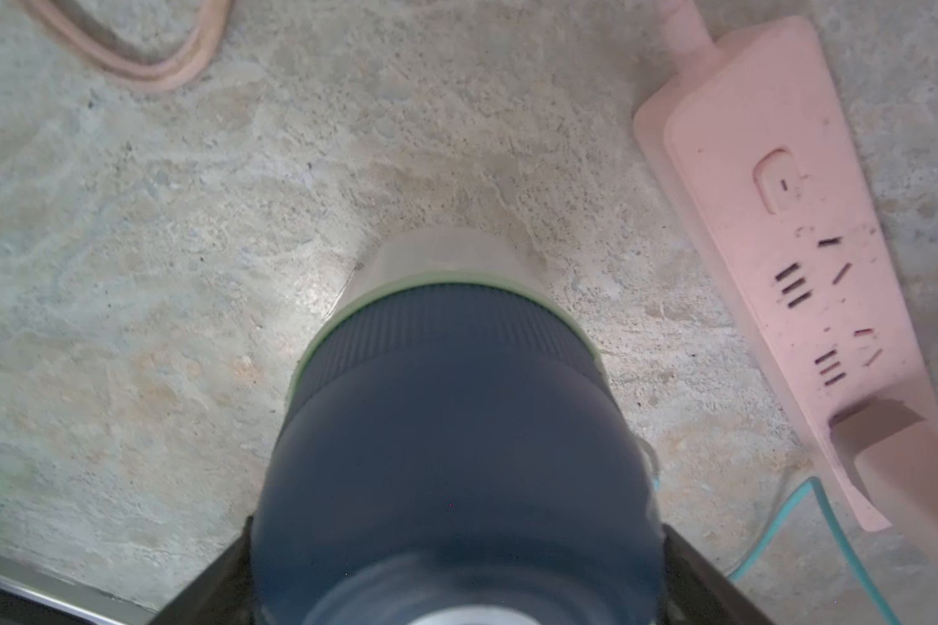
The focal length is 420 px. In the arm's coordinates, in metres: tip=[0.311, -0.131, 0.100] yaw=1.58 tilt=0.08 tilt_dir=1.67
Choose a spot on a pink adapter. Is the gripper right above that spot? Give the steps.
Pink adapter: at (744, 136)
Where the gripper would land: (439, 329)
Offset right in the image ~ 0.087 m
Offset up in the image ~ 0.073 m
Image right, in the arm's axes = (cos(yaw), sin(yaw)) = (cos(1.58), sin(1.58)) = (-0.009, 1.000)
Image up, in the arm's axes = (-sin(yaw), cos(yaw)) = (-1.000, -0.009)
Move = offset right * image right + offset up * image up = 0.087 * (-0.009, 1.000) + 0.073 * (-1.000, -0.009) = (-0.074, 0.086) m
Target = tip + move = (0.311, -0.131) + (-0.074, 0.086) = (0.237, -0.045) m
Length of the move = sqrt((-0.074)**2 + 0.086**2) = 0.113 m
Lined up (within 0.02 m)? 0.113 >= 0.02, so no
